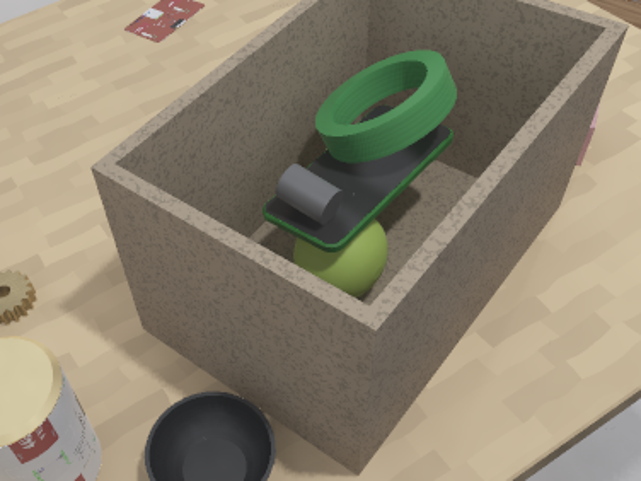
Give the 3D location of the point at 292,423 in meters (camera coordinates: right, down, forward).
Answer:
(-0.019, 0.125, 0.489)

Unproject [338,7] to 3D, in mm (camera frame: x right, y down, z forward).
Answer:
(12, -175, 569)

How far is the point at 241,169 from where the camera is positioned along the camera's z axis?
0.55 m

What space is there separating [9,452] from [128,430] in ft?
0.40

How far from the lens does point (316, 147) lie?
642 millimetres

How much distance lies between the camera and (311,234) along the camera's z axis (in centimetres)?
50.8

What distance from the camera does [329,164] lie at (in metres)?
0.56

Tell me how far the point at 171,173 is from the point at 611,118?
1.439 ft

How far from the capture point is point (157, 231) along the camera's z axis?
426 millimetres

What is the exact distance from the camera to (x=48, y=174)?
66.8cm

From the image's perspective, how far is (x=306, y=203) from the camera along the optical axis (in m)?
0.50

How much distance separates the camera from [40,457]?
1.307 ft

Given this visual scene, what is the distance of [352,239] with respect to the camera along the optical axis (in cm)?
50.9

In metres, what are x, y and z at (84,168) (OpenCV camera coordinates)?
(-0.223, -0.069, 0.674)
